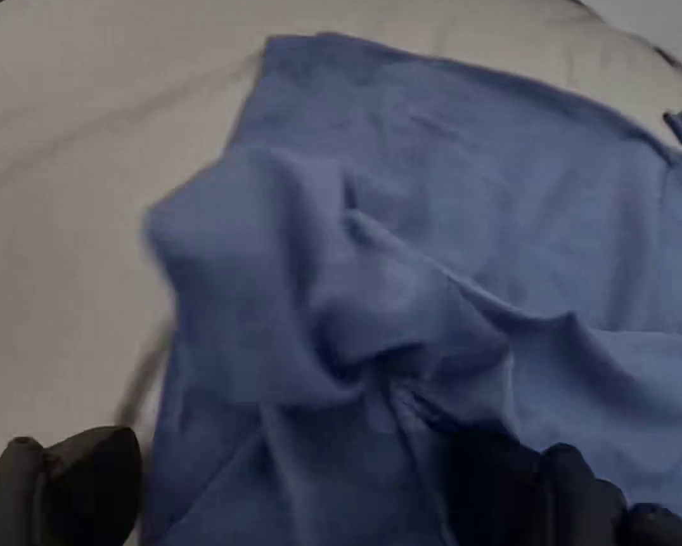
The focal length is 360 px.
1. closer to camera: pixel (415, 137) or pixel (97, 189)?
Pretty sure it's pixel (97, 189).
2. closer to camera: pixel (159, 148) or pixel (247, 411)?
Going with pixel (247, 411).
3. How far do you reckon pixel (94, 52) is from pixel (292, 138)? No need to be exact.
roughly 19 centimetres
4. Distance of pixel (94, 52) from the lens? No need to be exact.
Approximately 19 centimetres.
